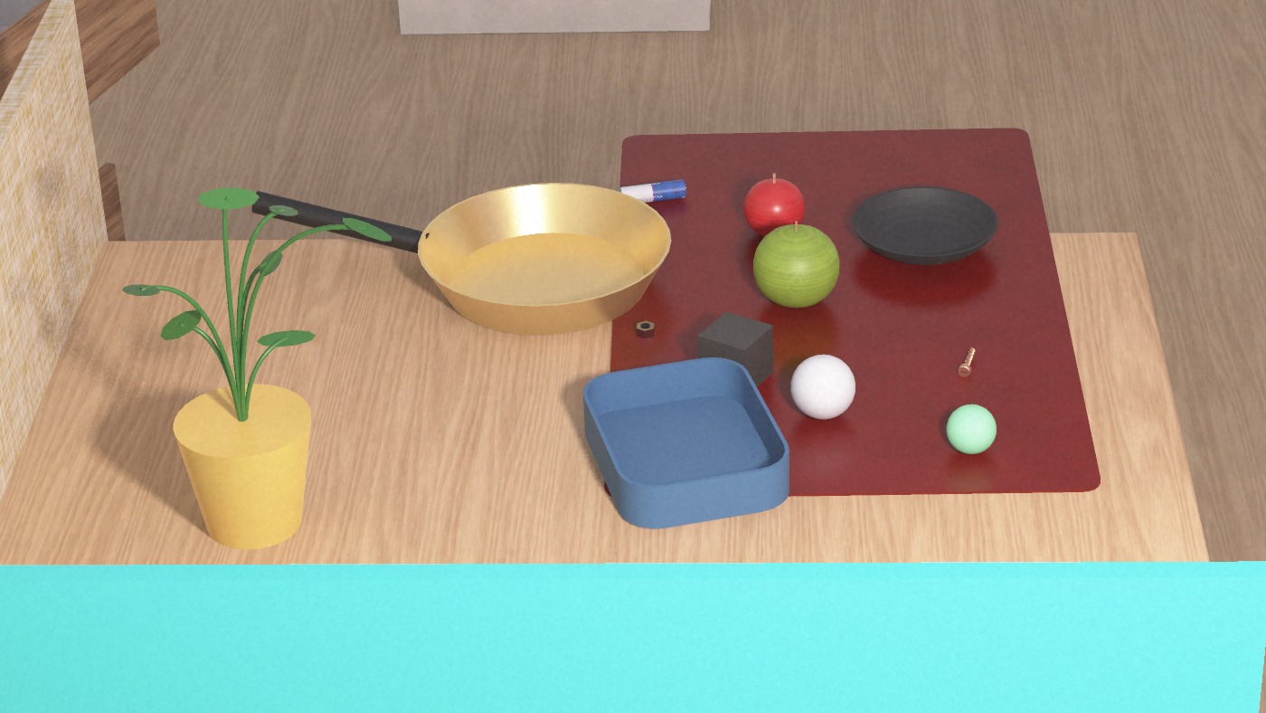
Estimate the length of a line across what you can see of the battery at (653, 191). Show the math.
Physical size ≈ 5.7 cm
Opposite edges: (628, 195), (685, 188)
Size in the image = √((685 - 628)² + (195 - 188)²) = 57 px
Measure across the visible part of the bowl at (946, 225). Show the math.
Physical size ≈ 13.9 cm
Opposite edges: (853, 225), (997, 225)
Size in the image = 997 - 853 = 144 px
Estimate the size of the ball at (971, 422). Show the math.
Physical size ≈ 4.2 cm
Opposite edges: (971, 404), (971, 453)
Size in the image = 453 - 404 = 49 px
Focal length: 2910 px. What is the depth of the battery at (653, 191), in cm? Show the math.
Depth = focal length × physical size / size in the image = 2910 × 5.7 / 57 = 291.0 cm
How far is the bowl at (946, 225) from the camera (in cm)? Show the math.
Depth = focal length × physical size / size in the image = 2910 × 13.9 / 144 = 280.9 cm
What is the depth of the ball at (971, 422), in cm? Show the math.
Depth = focal length × physical size / size in the image = 2910 × 4.2 / 49 = 249.4 cm
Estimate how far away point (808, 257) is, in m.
2.68
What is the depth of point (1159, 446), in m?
2.51
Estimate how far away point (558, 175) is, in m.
4.39
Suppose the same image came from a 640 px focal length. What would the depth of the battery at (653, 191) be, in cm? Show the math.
Depth = focal length × physical size / size in the image = 640 × 5.7 / 57 = 64.0 cm
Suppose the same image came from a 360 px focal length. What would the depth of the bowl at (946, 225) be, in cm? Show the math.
Depth = focal length × physical size / size in the image = 360 × 13.9 / 144 = 34.8 cm
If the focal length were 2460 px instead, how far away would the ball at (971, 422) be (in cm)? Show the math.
Depth = focal length × physical size / size in the image = 2460 × 4.2 / 49 = 210.9 cm
